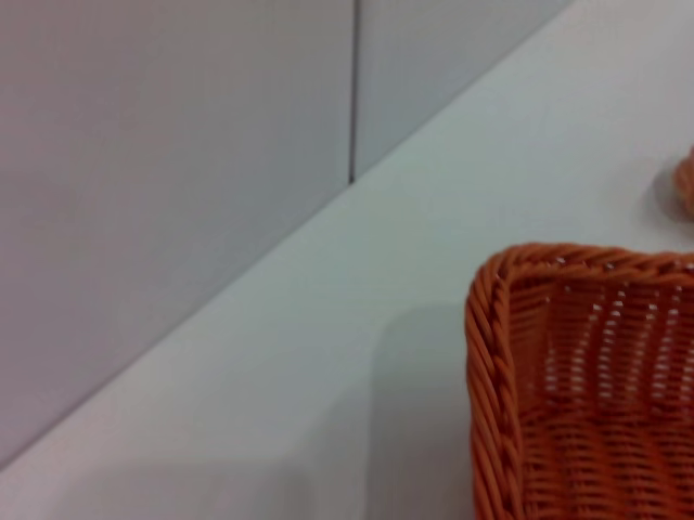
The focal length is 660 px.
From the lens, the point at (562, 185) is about 0.49 metres away.
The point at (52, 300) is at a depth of 0.29 metres.
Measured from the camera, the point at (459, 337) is 0.41 metres away.
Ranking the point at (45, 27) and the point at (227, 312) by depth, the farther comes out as the point at (227, 312).
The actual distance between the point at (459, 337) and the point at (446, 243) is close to 0.07 metres.
